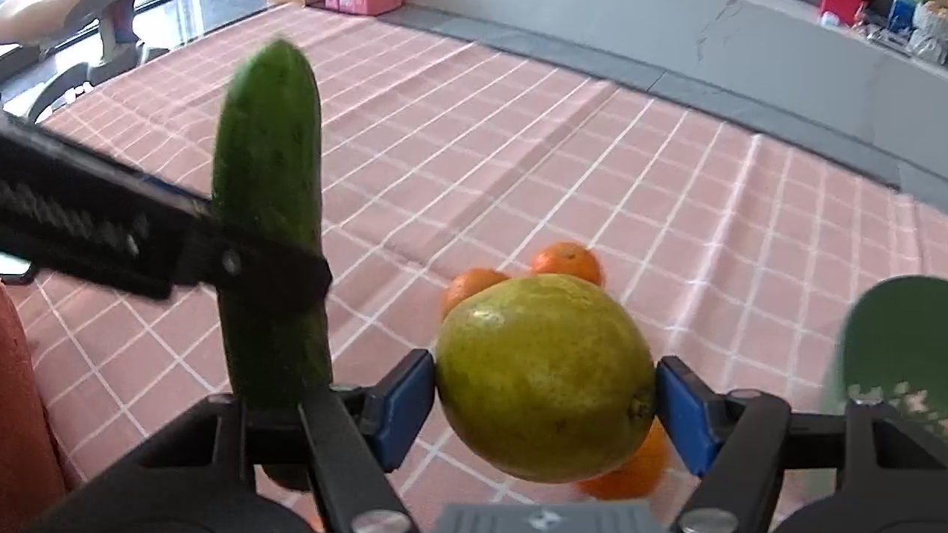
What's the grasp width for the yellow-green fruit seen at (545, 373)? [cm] 5.1 centimetres
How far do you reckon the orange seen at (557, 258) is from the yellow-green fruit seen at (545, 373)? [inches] 7.7 inches
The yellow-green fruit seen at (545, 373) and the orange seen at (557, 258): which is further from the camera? the orange
